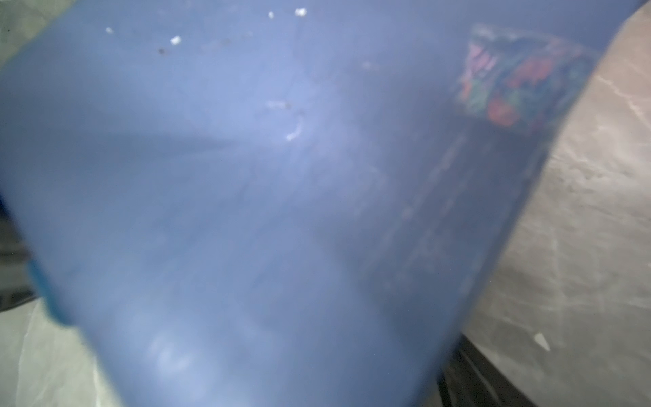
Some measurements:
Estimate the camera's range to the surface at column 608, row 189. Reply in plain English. It's about 10.3 cm away.
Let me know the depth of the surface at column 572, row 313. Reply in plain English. About 9.2 cm from the camera.
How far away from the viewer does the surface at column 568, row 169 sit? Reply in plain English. About 10.8 cm.
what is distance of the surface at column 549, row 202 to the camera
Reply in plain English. Maybe 10.5 cm.
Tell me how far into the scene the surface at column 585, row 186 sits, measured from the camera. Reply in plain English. That's 10.5 cm.
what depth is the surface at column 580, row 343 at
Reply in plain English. Around 8.9 cm.
